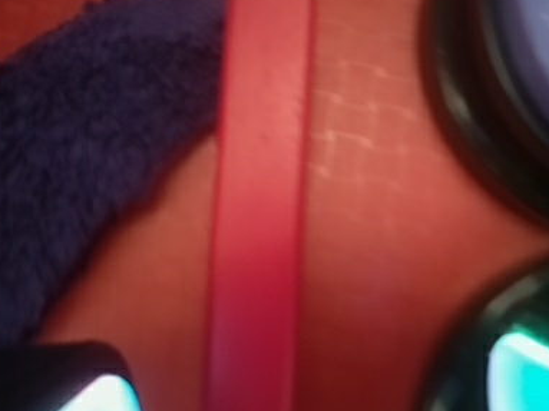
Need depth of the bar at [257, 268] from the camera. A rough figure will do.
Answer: 8 centimetres
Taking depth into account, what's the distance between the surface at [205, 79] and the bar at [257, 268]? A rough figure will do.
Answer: 4 centimetres
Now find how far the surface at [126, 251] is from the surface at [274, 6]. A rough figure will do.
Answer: 6 centimetres
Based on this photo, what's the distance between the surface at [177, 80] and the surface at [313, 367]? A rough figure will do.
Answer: 7 centimetres
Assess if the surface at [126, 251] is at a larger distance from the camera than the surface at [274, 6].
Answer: yes
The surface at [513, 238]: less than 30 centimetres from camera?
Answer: yes
